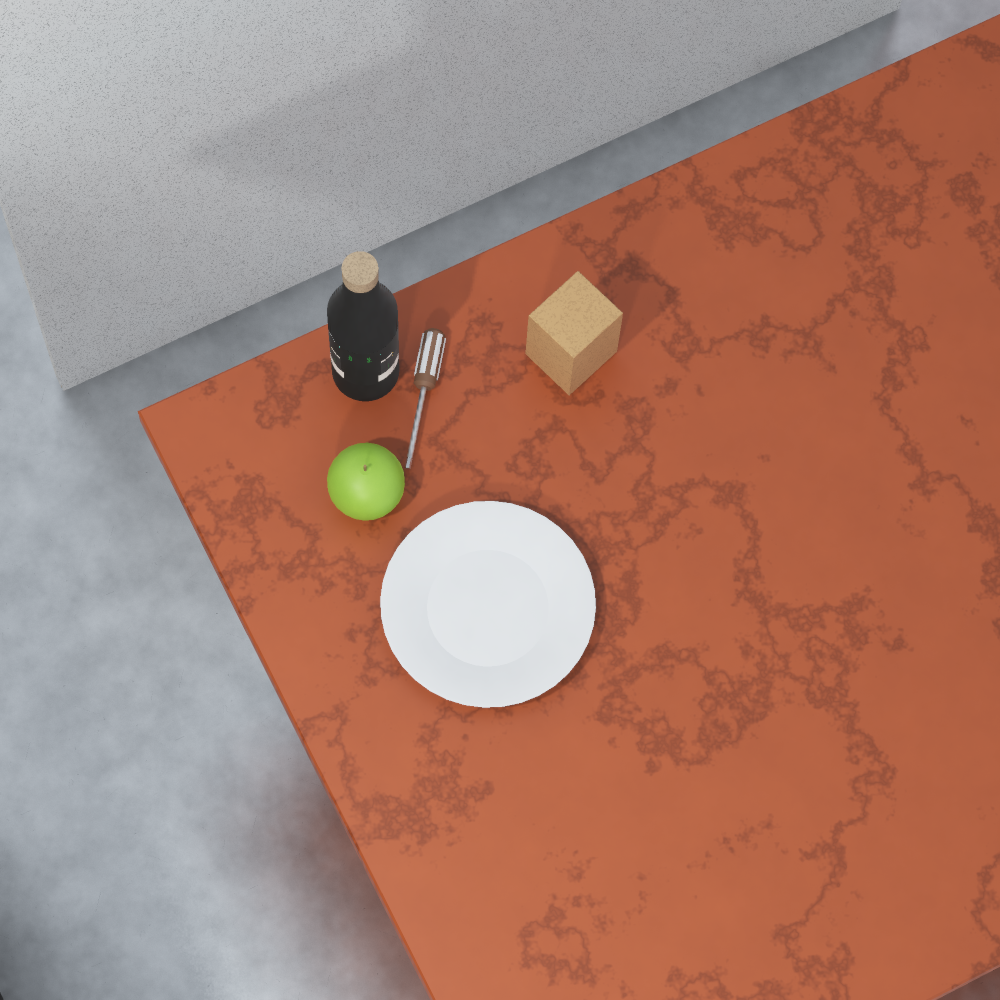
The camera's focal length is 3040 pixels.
Question: Quick check: how far is the bottle at (363,331) from the plate at (488,604), in meters? No need to be exact.
Answer: The plate at (488,604) lies at a distance from the bottle at (363,331) of about 0.3 m.

Question: Quick check: how far is the screwdriver at (425,377) from the point at (387,275), in meters? No need to be exact.
Answer: The point at (387,275) lies at a distance from the screwdriver at (425,377) of about 0.9 m.

Question: Quick check: how far is the box at (573,332) from the point at (836,183), in meters? No need to be exact.
Answer: The point at (836,183) lies at a distance from the box at (573,332) of about 0.3 m.

Question: Quick check: how far is the point at (394,777) from the point at (616,225), in meters? No need to be exact.
Answer: The point at (616,225) lies at a distance from the point at (394,777) of about 0.5 m.

Question: Quick check: how far is the point at (471,611) from the point at (495,310), in meters? No need to be exact.
Answer: The point at (495,310) lies at a distance from the point at (471,611) of about 0.3 m.

